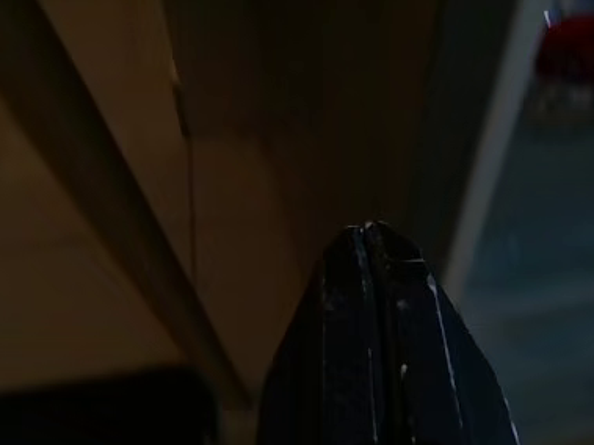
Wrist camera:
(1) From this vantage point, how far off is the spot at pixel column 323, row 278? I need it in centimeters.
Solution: roughly 8.7 cm
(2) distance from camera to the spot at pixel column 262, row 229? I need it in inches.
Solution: roughly 32.6 in
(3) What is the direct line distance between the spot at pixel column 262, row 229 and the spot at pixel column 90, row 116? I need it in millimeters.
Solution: roughly 442 mm
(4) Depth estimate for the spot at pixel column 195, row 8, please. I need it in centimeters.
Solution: roughly 76.8 cm
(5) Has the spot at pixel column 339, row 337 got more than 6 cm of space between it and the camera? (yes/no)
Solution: yes
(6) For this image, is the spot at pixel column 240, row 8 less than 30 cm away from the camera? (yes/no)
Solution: no
